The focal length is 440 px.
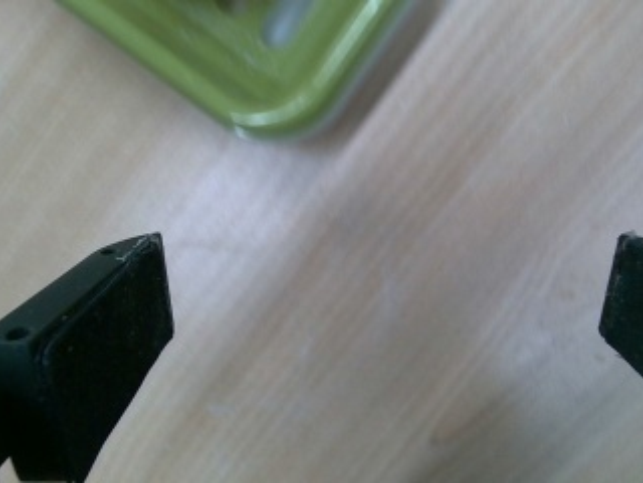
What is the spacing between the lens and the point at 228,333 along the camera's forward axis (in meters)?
0.165

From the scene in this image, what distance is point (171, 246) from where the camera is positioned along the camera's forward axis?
0.161 m

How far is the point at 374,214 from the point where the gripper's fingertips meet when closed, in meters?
0.041

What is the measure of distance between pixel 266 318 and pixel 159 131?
3.01 inches

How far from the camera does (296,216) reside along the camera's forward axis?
154 millimetres

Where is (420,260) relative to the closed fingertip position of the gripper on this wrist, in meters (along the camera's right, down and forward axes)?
(0.020, 0.005, 0.040)

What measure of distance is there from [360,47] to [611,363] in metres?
0.138

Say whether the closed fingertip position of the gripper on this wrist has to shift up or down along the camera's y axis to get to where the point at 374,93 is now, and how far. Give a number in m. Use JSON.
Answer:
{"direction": "up", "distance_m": 0.051}

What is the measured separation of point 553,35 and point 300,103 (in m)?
0.089

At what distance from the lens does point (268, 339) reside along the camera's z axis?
16.3 cm

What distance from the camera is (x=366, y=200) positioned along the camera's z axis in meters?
0.150

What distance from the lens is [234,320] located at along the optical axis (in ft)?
0.536

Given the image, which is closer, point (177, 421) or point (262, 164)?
point (262, 164)

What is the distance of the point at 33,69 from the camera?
15.7cm

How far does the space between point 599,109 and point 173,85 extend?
0.132 m

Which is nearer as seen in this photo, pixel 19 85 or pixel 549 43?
pixel 549 43

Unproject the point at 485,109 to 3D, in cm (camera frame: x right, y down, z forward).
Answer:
(5.4, -4.3, 14.1)

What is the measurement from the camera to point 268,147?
0.151m

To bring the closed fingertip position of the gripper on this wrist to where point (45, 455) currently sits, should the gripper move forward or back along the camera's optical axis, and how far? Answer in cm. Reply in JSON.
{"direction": "back", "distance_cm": 4.9}

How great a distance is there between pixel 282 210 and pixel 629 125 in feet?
0.389

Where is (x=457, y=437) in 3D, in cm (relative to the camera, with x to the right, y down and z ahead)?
(5.1, 7.4, 16.2)

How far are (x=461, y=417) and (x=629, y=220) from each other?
0.091 m

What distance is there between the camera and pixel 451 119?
0.143 meters

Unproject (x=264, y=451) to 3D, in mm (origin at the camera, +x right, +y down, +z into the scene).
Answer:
(-22, 83, 173)
